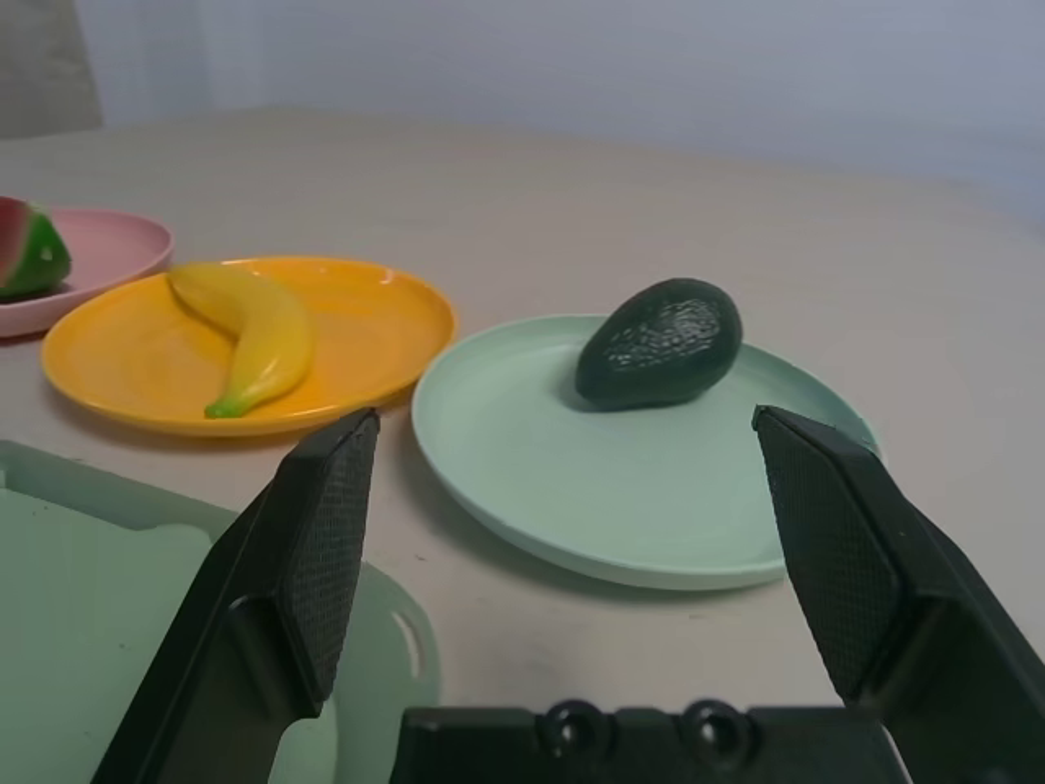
Which image direction, right or left, takes a centred tool toward the pink plate at x=115, y=245?
Answer: Left.
Does the pink plate at x=115, y=245 lie within pixel columns 0 to width / 2?
Answer: Yes.
